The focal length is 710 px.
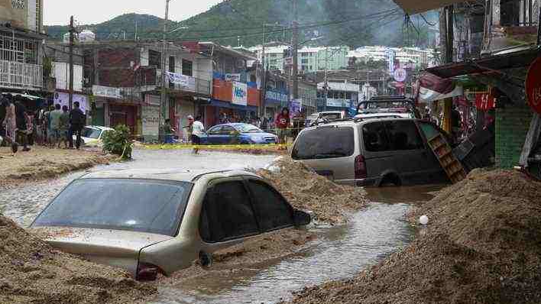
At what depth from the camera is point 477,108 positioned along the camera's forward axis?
77.1 ft

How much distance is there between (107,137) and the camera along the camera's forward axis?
22.8 m

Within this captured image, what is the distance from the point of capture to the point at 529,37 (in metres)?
13.3

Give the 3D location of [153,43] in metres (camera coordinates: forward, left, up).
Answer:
(54.86, 9.09, 8.38)

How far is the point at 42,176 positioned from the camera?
15575 millimetres

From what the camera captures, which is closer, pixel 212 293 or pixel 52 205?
pixel 212 293

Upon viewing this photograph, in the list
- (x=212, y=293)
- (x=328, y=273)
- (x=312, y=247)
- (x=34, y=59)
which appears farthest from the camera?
(x=34, y=59)

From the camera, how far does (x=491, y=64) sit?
13.1 meters

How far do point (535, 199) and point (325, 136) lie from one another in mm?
5312

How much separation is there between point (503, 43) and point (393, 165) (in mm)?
3112

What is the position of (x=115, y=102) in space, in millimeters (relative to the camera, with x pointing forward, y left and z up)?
(51484, 11255, 3585)

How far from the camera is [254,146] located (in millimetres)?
29656

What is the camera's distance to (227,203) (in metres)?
6.18

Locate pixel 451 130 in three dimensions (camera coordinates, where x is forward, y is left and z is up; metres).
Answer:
(24.43, -6.23, 0.75)

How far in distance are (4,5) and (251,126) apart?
1379cm

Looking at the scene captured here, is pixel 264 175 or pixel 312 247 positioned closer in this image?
pixel 312 247

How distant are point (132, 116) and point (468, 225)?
49.2 metres

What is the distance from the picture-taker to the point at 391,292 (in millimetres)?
3971

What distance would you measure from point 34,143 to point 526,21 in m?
21.5

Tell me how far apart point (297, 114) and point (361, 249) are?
3737 cm

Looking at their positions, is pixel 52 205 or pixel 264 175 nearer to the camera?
pixel 52 205

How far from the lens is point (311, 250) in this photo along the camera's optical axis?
709 cm

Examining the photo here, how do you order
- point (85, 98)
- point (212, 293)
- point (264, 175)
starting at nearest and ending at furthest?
point (212, 293), point (264, 175), point (85, 98)
